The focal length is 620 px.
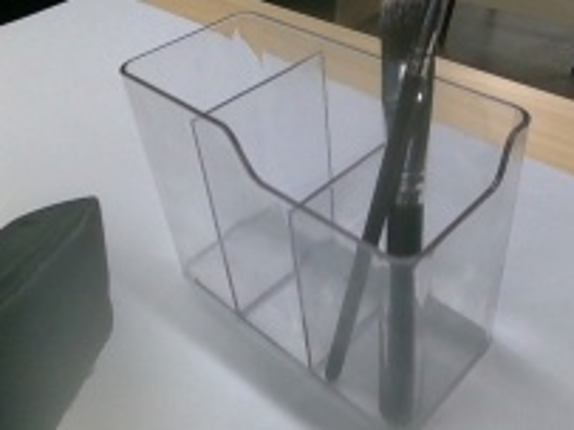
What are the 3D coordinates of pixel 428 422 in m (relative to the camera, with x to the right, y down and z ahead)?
(0.048, 0.071, 0.210)

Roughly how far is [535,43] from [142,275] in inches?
70.18

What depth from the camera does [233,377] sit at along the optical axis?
0.234m

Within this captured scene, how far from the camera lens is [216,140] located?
186 mm

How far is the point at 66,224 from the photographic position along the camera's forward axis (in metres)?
0.083

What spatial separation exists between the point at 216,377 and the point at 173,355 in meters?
0.021

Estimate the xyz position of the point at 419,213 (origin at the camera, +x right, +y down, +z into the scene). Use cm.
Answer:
(4.2, 0.0, 19.1)

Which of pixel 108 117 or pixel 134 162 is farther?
pixel 108 117

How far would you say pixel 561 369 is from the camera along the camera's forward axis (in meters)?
0.218

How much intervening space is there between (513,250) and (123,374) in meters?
0.168

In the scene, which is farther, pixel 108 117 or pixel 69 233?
pixel 108 117

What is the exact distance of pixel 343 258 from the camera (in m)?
0.168

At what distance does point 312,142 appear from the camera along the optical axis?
238 mm

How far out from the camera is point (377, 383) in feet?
0.639

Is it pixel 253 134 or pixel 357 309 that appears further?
pixel 253 134

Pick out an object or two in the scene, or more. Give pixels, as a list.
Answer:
- clear acrylic organizer (318, 224)

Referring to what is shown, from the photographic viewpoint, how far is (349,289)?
174 millimetres

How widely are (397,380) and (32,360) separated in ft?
0.440
